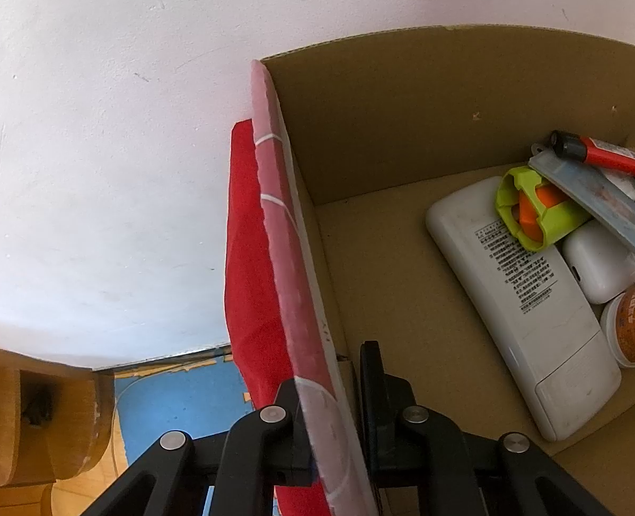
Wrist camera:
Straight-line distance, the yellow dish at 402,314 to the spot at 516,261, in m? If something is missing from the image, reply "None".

None

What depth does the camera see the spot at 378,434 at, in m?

0.065

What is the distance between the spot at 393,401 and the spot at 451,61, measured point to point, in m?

0.129

